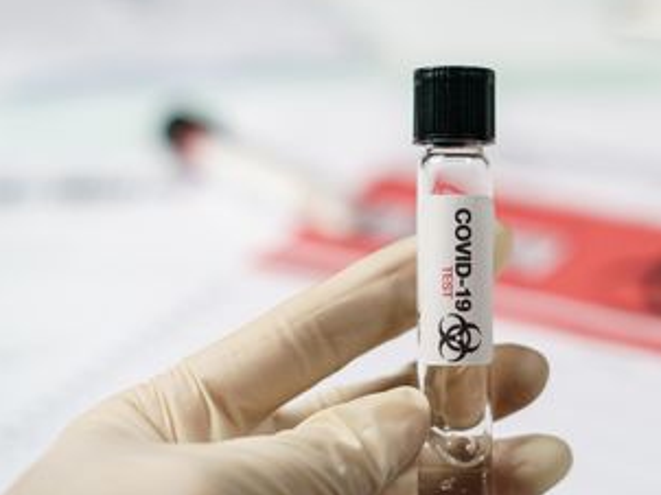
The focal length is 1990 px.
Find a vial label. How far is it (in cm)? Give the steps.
Pixel: (456, 279)
Edges: (454, 364), (456, 196)
Size in the image = √((456 - 454)² + (364 - 196)²) = 168 px
Physical size ≈ 3.6 cm
Distance from the camera = focal length × physical size / size in the image = 1990 × 3.6 / 168 = 42.6 cm
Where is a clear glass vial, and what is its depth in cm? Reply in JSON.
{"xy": [454, 303], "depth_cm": 42.3}
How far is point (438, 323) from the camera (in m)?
0.425
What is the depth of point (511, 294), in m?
0.587
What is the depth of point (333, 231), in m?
0.627
